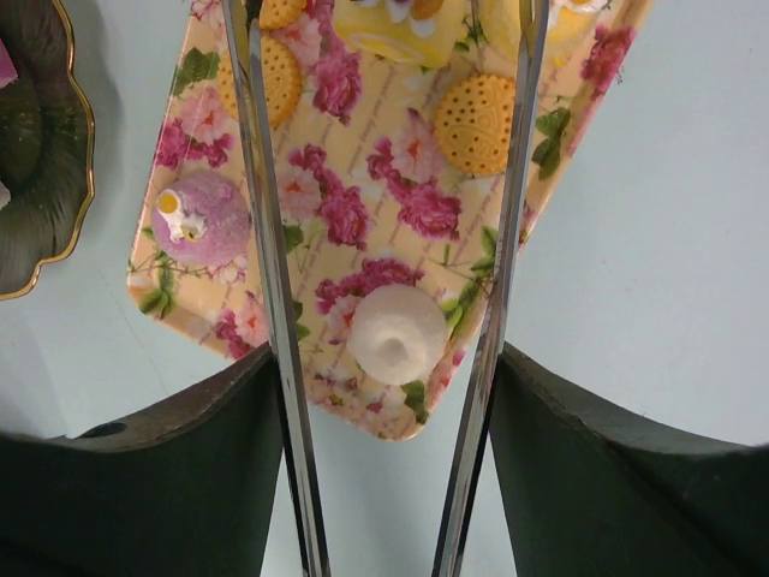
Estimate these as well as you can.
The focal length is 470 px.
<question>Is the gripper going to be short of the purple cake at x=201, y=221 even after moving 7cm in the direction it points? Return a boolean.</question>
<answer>True</answer>
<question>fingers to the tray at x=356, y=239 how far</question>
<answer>13.2cm</answer>
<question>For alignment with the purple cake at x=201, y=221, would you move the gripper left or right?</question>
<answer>Left</answer>
